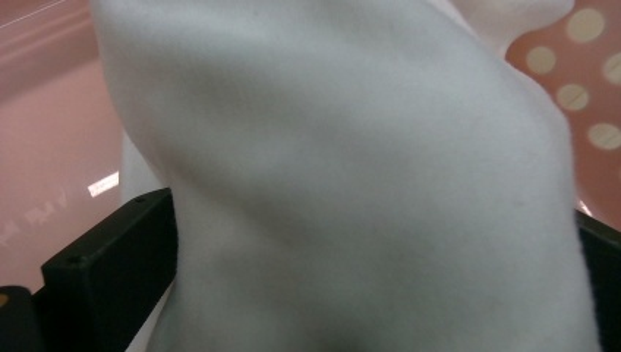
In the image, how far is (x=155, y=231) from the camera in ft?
0.25

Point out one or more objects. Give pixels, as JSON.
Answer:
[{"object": "white cloth", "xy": [352, 176]}]

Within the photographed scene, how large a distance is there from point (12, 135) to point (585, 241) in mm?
179

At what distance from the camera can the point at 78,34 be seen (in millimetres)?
122

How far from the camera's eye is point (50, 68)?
12.1 cm

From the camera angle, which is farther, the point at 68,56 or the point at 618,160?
the point at 68,56

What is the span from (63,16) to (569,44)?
0.17 metres

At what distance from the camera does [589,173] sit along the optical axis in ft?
0.34

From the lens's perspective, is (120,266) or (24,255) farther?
(24,255)

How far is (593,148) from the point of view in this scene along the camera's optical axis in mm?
100

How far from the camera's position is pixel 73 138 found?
4.65 inches

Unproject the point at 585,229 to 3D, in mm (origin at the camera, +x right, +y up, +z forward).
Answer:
(60, -12, 69)

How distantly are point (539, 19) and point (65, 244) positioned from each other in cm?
16.7

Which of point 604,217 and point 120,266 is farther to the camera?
point 604,217

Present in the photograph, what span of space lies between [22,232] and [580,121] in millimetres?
191

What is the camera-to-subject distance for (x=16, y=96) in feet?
0.39

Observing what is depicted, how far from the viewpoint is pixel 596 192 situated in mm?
106

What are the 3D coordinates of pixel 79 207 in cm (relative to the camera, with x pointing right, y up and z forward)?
(-8.4, -1.1, 11.4)
